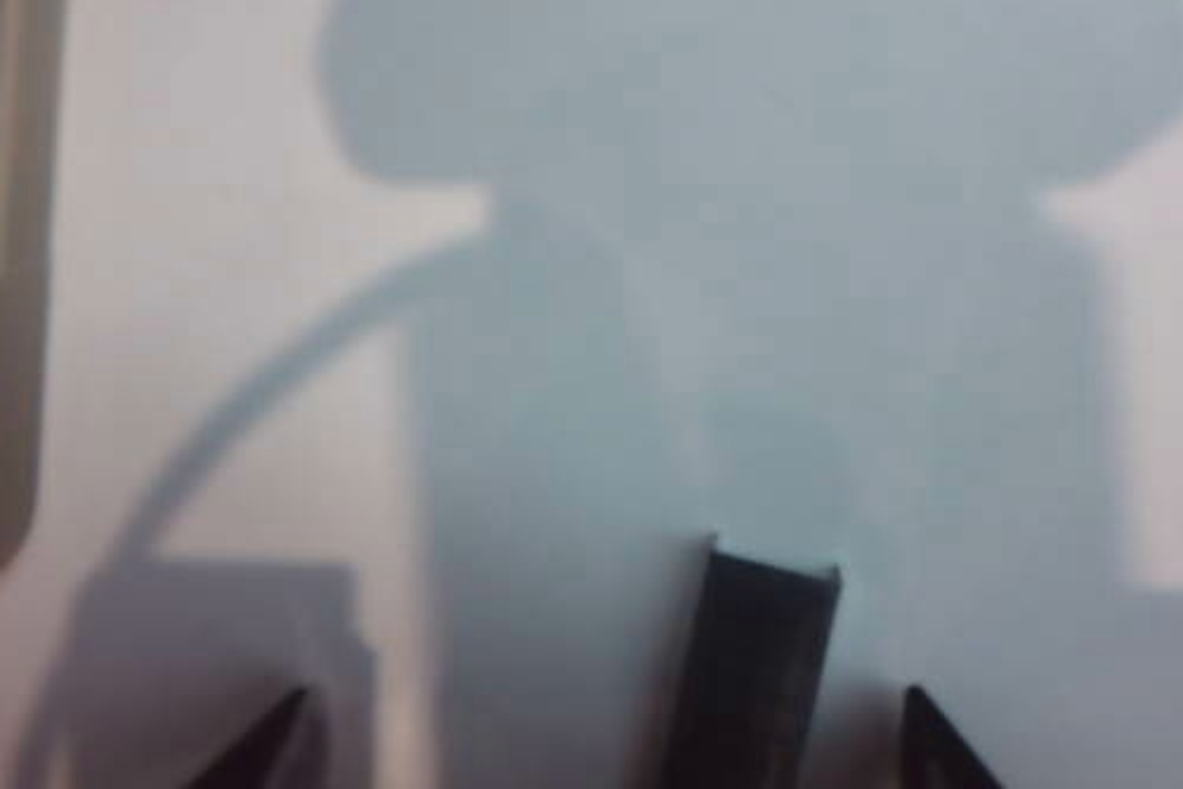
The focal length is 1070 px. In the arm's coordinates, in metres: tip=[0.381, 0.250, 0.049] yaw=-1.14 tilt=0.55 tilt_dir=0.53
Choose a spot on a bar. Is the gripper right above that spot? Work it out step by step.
Bar: pixel (742, 705)
Where the gripper would land: (631, 665)
Error right in the image ≈ 0.010 m
Error up in the image ≈ -0.001 m
Image right, in the arm's axes = (cos(yaw), sin(yaw)) = (cos(-1.14), sin(-1.14)) = (0.418, -0.909)
Image up, in the arm's axes = (-sin(yaw), cos(yaw)) = (0.909, 0.418)
Move = error right × image right + error up × image up = 0.010 × (0.418, -0.909) + (-0.001) × (0.909, 0.418) = (0.003, -0.010) m
Target = tip + move = (0.381, 0.250) + (0.003, -0.010) = (0.384, 0.240) m
Length of the move = √(0.003² + (-0.010)²) = 0.010 m
Lined up (within 0.02 m)? 0.010 < 0.02, so yes
